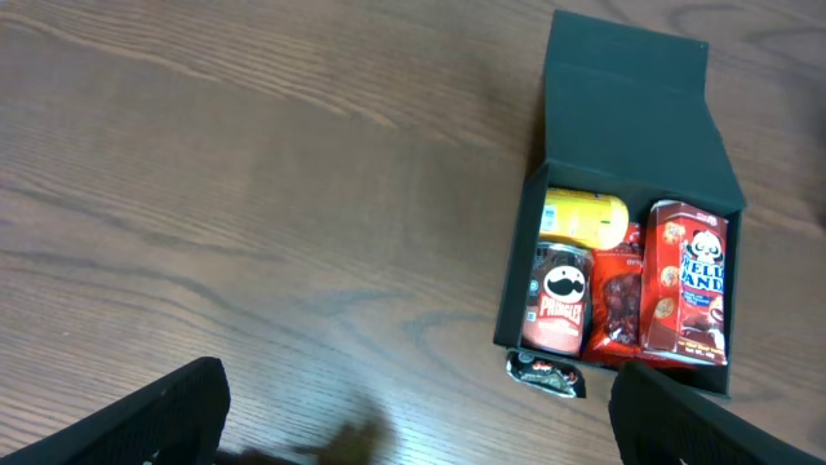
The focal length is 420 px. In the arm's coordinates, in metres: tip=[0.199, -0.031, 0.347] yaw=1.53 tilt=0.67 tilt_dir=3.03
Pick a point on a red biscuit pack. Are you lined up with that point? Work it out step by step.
Red biscuit pack: at (680, 315)
Going straight down, the gripper lands at: (395, 333)
Error right in the image: about 0.253 m
Error up in the image: about 0.018 m
Image right, in the arm's axes = (cos(yaw), sin(yaw)) = (cos(1.53), sin(1.53)) = (0.041, 0.999)
Image up, in the arm's axes = (-sin(yaw), cos(yaw)) = (-0.999, 0.041)
Move = error right * image right + error up * image up = 0.253 * (0.041, 0.999) + 0.018 * (-0.999, 0.041) = (-0.008, 0.253) m
Goal = tip + move = (0.199, -0.031) + (-0.008, 0.253) = (0.191, 0.222) m
Length of the move = sqrt((-0.008)^2 + 0.253^2) = 0.253 m
Lined up (within 0.02 m)? 0.253 >= 0.02, so no
